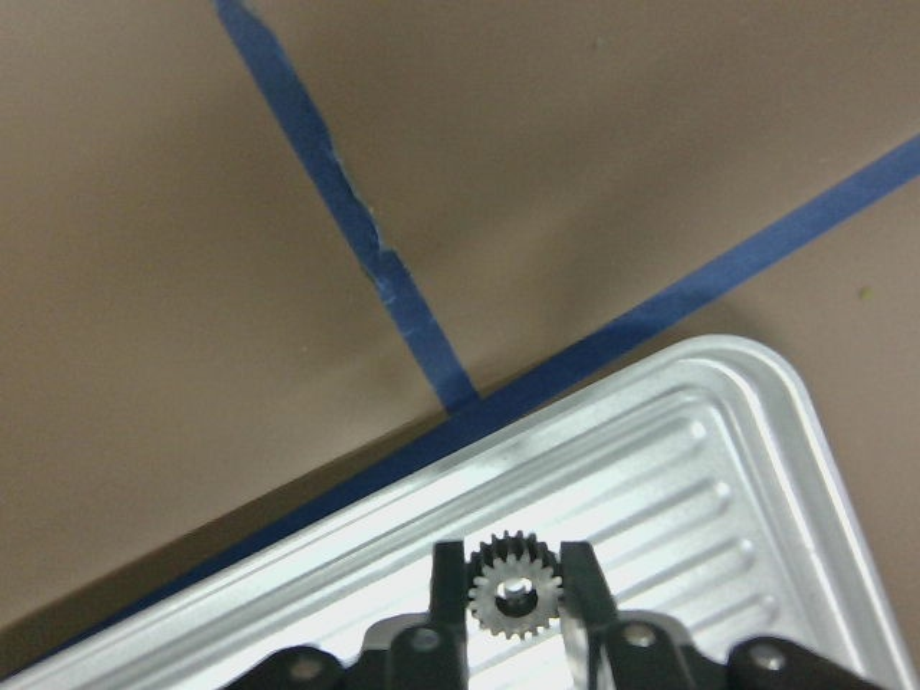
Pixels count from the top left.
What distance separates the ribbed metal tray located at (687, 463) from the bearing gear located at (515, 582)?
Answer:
Approximately 75 mm.
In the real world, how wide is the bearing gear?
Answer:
Approximately 18 mm.
